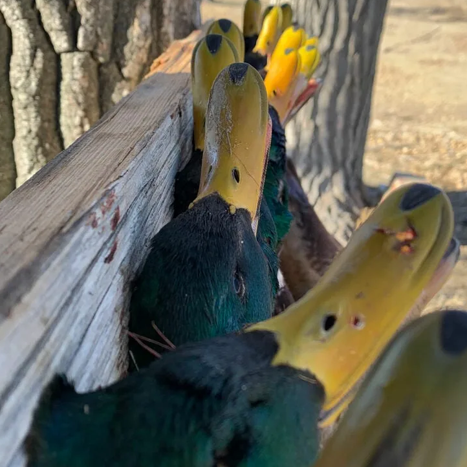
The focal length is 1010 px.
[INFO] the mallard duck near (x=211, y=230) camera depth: 38.8 cm
